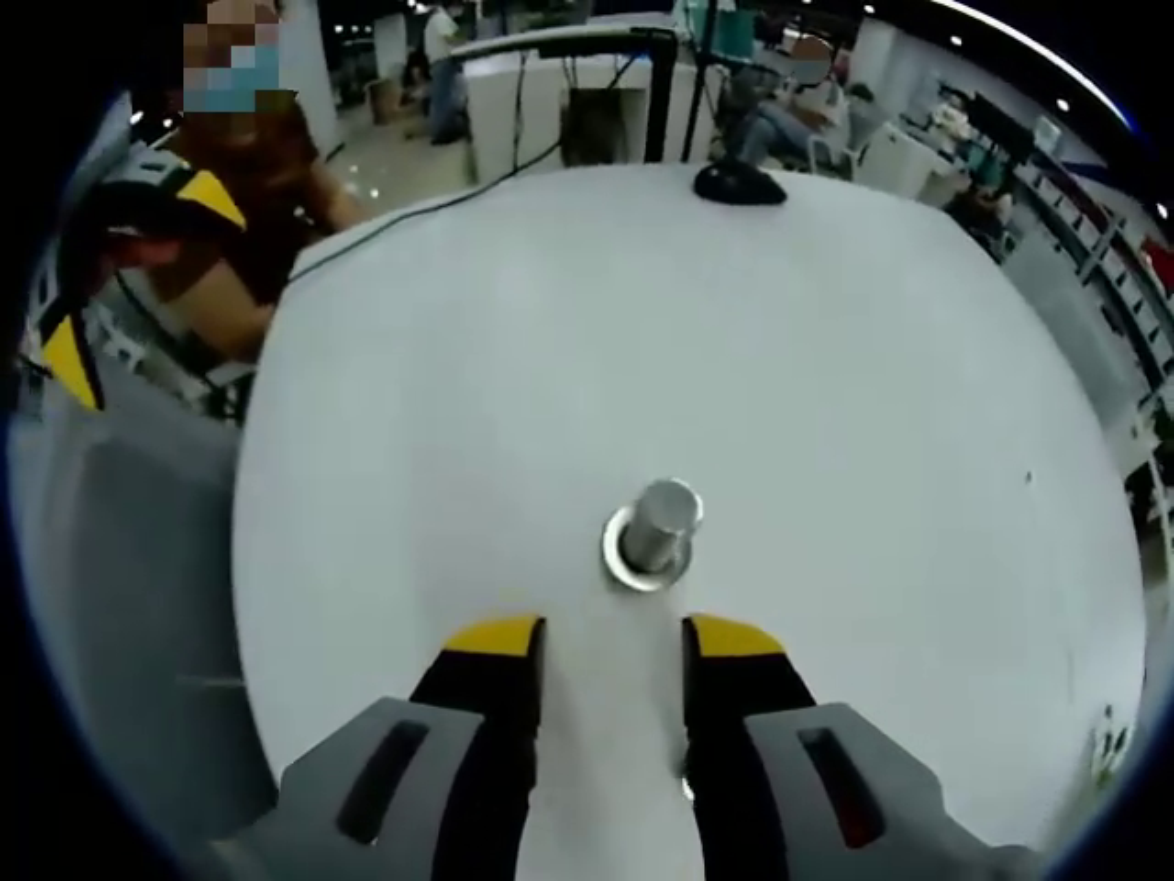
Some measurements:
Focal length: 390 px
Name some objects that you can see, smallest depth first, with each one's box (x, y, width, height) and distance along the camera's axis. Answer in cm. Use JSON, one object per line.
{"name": "metal cylinder", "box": [618, 479, 85, 95], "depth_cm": 10.5}
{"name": "silver metal ring", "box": [602, 505, 90, 88], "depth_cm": 14.9}
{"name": "black computer mouse", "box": [693, 158, 94, 48], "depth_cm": 30.5}

